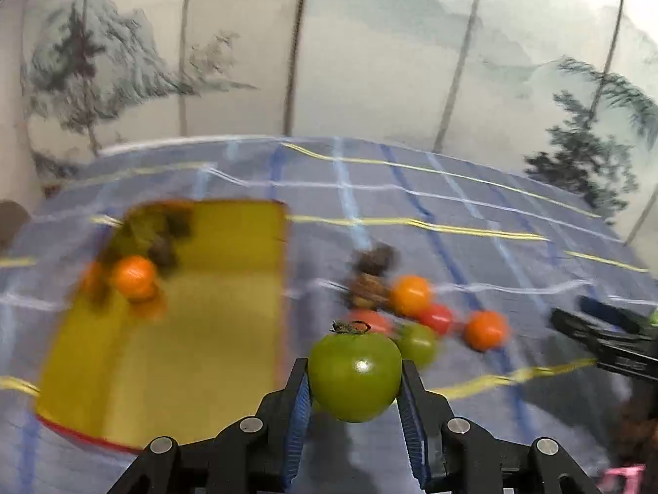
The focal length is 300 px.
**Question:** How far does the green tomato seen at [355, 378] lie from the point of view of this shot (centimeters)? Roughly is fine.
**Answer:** around 10cm

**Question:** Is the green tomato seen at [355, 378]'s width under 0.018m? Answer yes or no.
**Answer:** no

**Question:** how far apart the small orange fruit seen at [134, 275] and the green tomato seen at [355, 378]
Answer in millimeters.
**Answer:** around 222mm

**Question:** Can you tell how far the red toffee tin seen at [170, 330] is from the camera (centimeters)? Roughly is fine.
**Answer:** around 22cm

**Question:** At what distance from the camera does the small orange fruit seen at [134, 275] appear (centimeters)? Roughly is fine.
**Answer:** around 21cm

